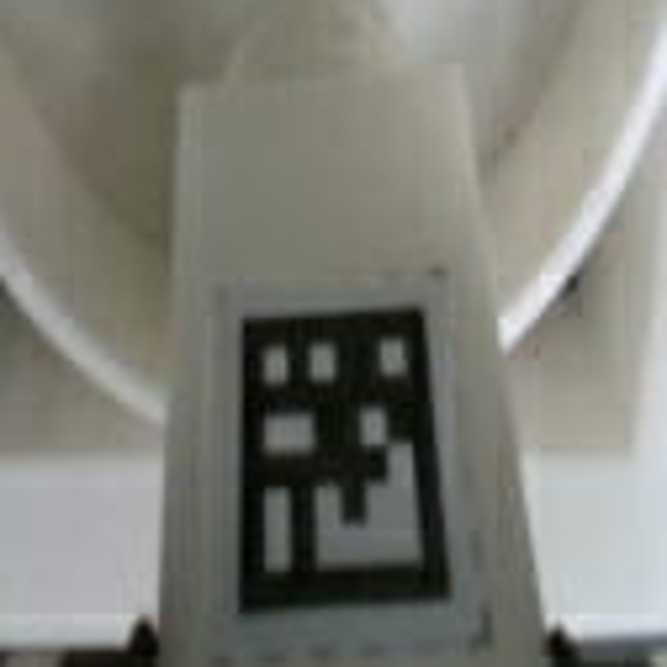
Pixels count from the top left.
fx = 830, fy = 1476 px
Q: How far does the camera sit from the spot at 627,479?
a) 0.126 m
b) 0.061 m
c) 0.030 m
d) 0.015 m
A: a
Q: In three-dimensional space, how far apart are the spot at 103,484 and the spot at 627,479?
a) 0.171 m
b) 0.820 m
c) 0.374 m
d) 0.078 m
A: d
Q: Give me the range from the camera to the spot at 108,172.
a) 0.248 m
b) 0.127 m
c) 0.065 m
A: b
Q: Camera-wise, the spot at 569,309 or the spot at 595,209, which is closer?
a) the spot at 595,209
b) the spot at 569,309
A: a
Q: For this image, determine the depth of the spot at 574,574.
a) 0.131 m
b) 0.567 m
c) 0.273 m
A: a
